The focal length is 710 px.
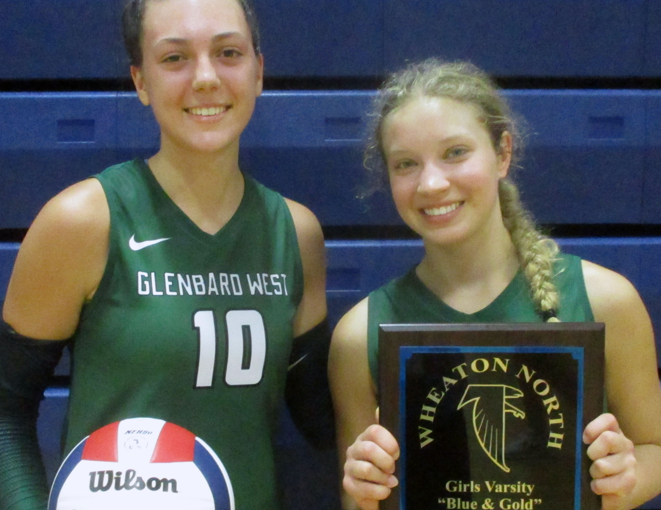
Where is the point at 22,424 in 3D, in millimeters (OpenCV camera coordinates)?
(-569, 314, 1301)

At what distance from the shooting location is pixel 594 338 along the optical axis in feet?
3.62

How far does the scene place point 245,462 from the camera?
1283mm

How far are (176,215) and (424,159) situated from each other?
1.51 ft

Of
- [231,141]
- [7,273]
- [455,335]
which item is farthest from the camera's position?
[7,273]

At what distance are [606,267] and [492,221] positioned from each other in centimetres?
67

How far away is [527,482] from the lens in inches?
44.5

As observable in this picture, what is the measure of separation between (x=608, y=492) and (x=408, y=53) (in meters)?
1.14

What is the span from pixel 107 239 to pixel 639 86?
1.39 meters

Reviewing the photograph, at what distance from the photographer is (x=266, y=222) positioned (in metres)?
1.41

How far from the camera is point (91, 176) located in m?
1.67

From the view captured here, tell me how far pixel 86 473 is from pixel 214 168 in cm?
59

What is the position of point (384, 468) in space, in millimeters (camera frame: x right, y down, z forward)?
(86, 341, 1118)

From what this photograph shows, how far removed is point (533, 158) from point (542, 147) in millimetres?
35

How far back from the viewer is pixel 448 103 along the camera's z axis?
4.09ft

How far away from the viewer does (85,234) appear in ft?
4.06

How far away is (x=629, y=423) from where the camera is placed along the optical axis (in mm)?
1277

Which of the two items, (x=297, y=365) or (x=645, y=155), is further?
(x=645, y=155)

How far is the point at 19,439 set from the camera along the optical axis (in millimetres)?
1283

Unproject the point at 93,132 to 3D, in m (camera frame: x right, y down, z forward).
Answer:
(-0.59, -0.30, 1.79)

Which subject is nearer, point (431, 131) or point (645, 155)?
point (431, 131)

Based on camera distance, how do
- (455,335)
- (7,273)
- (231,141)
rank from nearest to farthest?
(455,335) → (231,141) → (7,273)

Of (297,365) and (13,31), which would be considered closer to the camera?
(297,365)
